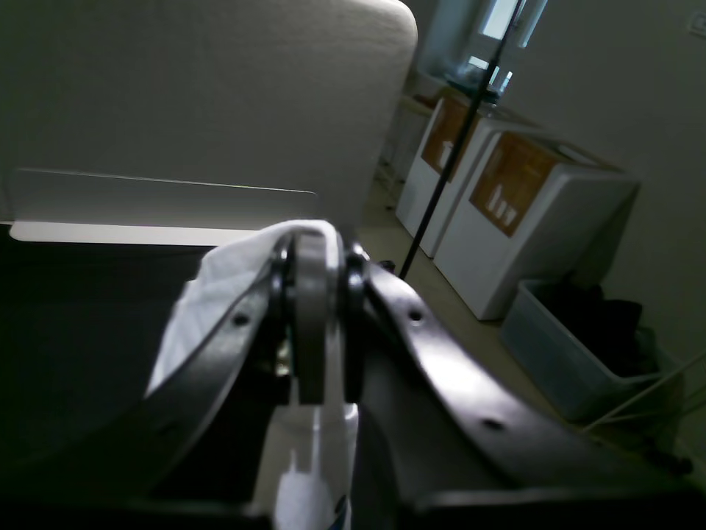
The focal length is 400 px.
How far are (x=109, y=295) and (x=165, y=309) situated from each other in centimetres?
8.1

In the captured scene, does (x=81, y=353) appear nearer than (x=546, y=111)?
Yes

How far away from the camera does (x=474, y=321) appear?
1993mm

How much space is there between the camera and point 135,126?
602mm

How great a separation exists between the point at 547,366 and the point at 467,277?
526mm

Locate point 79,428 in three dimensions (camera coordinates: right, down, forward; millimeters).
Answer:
(-295, 176, 414)

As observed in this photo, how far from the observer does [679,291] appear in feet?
5.630

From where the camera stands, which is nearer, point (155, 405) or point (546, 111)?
point (155, 405)

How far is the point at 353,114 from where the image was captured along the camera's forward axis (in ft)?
2.351

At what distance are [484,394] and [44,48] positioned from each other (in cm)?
68.5

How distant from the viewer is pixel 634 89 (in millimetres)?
1830

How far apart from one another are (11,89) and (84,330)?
346 millimetres

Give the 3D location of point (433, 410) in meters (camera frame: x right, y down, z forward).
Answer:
(0.012, 0.022, 0.063)

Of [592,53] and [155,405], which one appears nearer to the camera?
[155,405]

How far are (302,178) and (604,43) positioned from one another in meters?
1.911

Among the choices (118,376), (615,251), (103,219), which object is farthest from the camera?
(615,251)

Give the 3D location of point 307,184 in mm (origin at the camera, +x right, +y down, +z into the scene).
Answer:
(-90, -156, 776)

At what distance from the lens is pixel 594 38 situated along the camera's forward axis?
195.3cm

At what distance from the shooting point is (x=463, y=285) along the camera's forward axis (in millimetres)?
2034

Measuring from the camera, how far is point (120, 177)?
2.105 ft

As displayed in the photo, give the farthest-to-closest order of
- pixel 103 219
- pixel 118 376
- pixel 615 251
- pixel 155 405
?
pixel 615 251, pixel 103 219, pixel 118 376, pixel 155 405

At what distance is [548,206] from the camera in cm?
167.0

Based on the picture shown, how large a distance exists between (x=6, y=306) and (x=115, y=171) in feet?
0.848
